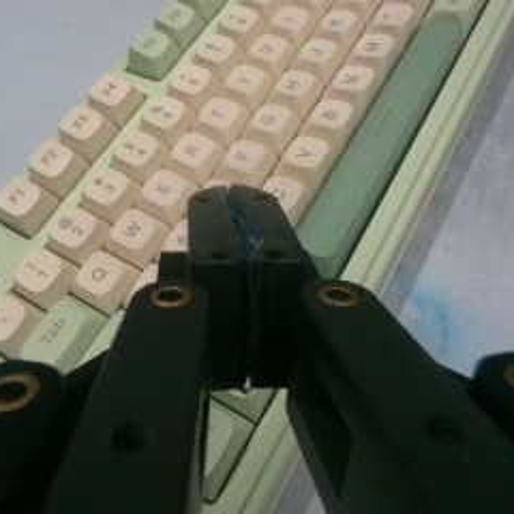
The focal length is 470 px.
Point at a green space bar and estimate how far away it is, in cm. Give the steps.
Pixel: (337, 219)
Edge pixels: (357, 130), (402, 155)
Span in pixels = sqrt((402 - 357)**2 + (155 - 130)**2) = 51 px
Actual span ~ 1.7 cm
Depth = focal length * actual span / span in pixels = 470 * 1.7 / 51 = 15.7 cm
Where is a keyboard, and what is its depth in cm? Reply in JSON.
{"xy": [303, 99], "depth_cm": 17.2}
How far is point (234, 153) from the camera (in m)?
0.17
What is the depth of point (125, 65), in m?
0.20
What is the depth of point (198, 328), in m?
0.07
